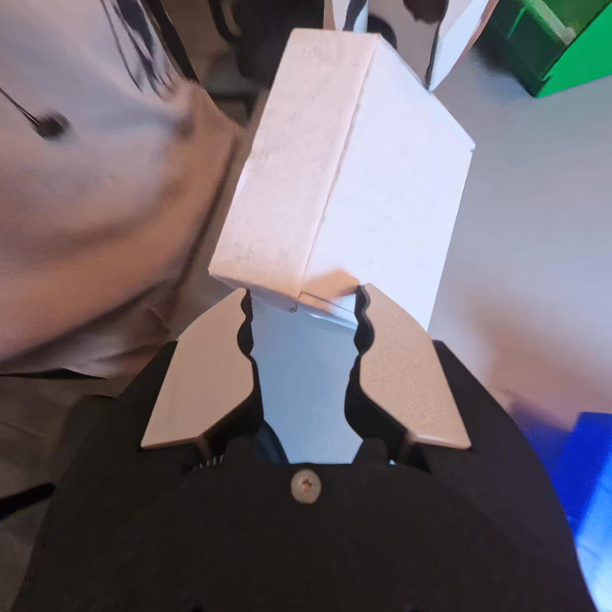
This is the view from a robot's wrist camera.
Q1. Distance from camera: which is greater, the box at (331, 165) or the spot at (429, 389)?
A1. The box at (331, 165).

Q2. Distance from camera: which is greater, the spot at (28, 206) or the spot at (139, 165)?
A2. The spot at (139, 165).

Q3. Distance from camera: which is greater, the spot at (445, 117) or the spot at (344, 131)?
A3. The spot at (445, 117).

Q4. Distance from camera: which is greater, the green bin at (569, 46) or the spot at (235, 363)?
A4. The green bin at (569, 46).

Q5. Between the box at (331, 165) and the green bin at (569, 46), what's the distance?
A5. Roughly 253 millimetres.

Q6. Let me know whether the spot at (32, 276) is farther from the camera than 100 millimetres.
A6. Yep.

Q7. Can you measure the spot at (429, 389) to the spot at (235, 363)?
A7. Roughly 59 millimetres.

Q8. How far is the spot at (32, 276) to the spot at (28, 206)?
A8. Roughly 48 millimetres.

